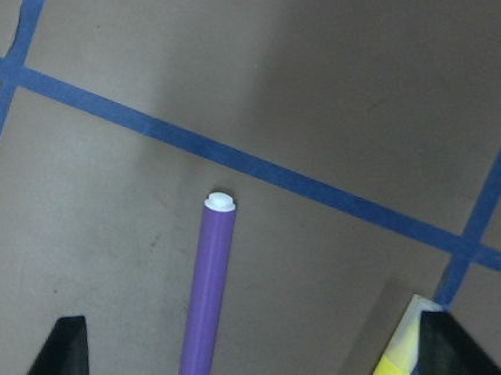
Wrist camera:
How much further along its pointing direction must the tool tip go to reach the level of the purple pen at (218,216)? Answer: 4.0 inches
